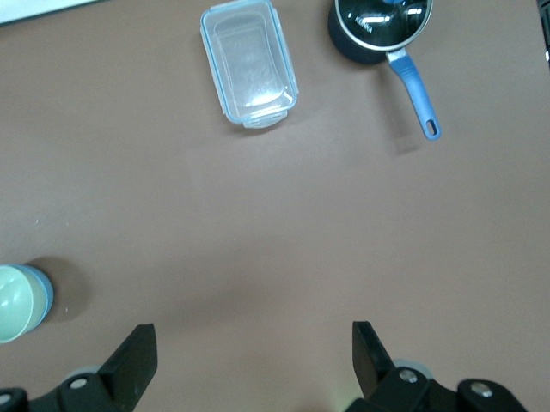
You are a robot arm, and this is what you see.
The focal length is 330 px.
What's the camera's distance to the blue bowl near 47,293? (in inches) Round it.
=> 24 inches.
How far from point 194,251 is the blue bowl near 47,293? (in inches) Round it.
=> 11 inches.
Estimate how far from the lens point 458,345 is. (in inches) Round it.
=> 27 inches.
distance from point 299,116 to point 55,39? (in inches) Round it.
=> 19 inches.
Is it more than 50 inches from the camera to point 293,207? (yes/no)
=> No.
